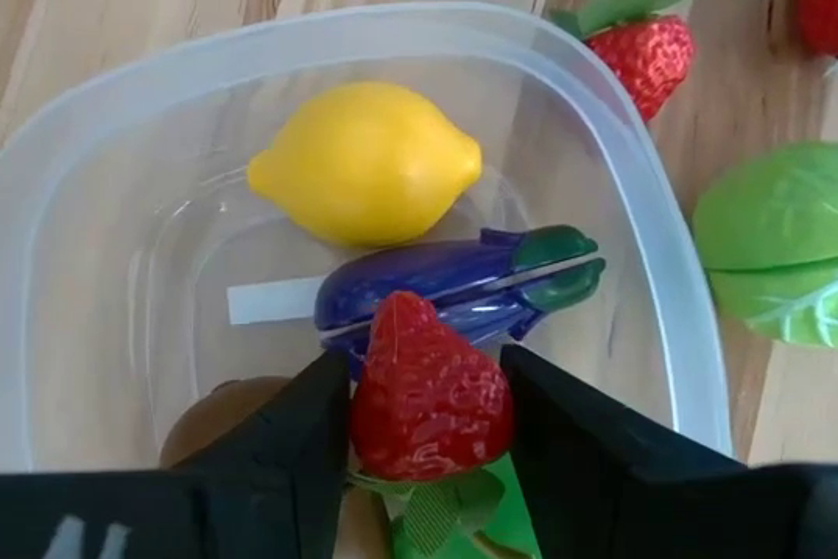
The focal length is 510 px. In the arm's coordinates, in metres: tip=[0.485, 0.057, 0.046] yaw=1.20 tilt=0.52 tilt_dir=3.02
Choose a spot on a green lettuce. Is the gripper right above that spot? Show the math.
Green lettuce: pixel (788, 234)
Going straight down, the gripper lands at: (431, 368)
Gap right in the image ~ 0.081 m
Gap up in the image ~ 0.030 m
Image right, in the arm's axes = (cos(yaw), sin(yaw)) = (cos(1.20), sin(1.20)) = (0.362, 0.932)
Image up, in the arm's axes = (-sin(yaw), cos(yaw)) = (-0.932, 0.362)
Move = gap right * image right + gap up * image up = 0.081 * (0.362, 0.932) + 0.030 * (-0.932, 0.362) = (0.001, 0.086) m
Target = tip + move = (0.485, 0.057) + (0.001, 0.086) = (0.486, 0.143) m
Length of the move = sqrt(0.001**2 + 0.086**2) = 0.086 m
Lined up (within 0.02 m)? 0.086 >= 0.02, so no
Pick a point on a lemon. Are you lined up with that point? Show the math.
Lemon: pixel (365, 164)
Going straight down, the gripper lands at: (431, 368)
Gap right in the image ~ -0.015 m
Gap up in the image ~ 0.048 m
Image right, in the arm's axes = (cos(yaw), sin(yaw)) = (cos(1.20), sin(1.20)) = (0.362, 0.932)
Image up, in the arm's axes = (-sin(yaw), cos(yaw)) = (-0.932, 0.362)
Move = gap right * image right + gap up * image up = -0.015 * (0.362, 0.932) + 0.048 * (-0.932, 0.362) = (-0.050, 0.003) m
Target = tip + move = (0.485, 0.057) + (-0.050, 0.003) = (0.435, 0.060) m
Length of the move = sqrt((-0.050)**2 + 0.003**2) = 0.050 m
Lined up (within 0.02 m)? 0.050 >= 0.02, so no
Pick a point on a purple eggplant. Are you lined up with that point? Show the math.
Purple eggplant: pixel (460, 284)
Going straight down, the gripper lands at: (431, 368)
Gap right in the image ~ 0.006 m
Gap up in the image ~ 0.020 m
Image right, in the arm's axes = (cos(yaw), sin(yaw)) = (cos(1.20), sin(1.20)) = (0.362, 0.932)
Image up, in the arm's axes = (-sin(yaw), cos(yaw)) = (-0.932, 0.362)
Move = gap right * image right + gap up * image up = 0.006 * (0.362, 0.932) + 0.020 * (-0.932, 0.362) = (-0.016, 0.013) m
Target = tip + move = (0.485, 0.057) + (-0.016, 0.013) = (0.469, 0.070) m
Length of the move = sqrt((-0.016)**2 + 0.013**2) = 0.021 m
Lined up (within 0.02 m)? 0.021 >= 0.02, so no
